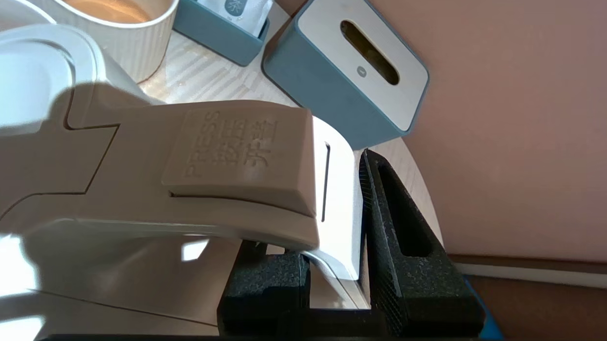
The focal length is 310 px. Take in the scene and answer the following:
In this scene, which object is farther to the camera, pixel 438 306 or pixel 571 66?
pixel 571 66

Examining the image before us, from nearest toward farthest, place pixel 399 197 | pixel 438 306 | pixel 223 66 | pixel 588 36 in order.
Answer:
pixel 438 306 < pixel 399 197 < pixel 588 36 < pixel 223 66

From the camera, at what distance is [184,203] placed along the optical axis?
7.7 cm

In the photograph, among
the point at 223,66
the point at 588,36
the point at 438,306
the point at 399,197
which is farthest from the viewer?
the point at 223,66

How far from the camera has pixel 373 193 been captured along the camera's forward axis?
97 millimetres

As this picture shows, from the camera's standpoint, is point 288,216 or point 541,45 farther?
point 541,45

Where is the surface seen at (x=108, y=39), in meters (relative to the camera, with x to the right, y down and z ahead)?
(-0.137, -0.093, 0.223)

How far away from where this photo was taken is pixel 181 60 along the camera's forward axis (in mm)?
320

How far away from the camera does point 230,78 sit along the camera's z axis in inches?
13.46

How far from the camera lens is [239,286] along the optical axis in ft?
0.252

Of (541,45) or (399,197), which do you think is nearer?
(399,197)

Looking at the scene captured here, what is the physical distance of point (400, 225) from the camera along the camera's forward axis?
9.0cm

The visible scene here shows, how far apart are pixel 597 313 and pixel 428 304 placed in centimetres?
68.1

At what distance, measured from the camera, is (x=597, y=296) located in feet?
1.698

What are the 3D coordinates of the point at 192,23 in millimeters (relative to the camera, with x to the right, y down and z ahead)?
(-108, -144, 308)

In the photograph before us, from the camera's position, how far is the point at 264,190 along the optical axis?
7.1cm

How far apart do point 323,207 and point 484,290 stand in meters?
0.794

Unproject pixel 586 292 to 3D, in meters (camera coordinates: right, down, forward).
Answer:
(0.489, 0.210, 0.531)

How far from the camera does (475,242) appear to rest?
2.144ft

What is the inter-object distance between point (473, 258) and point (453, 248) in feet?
0.174

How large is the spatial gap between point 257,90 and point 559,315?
2.183ft

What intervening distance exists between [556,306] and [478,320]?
702 millimetres

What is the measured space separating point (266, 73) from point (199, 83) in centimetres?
7.6
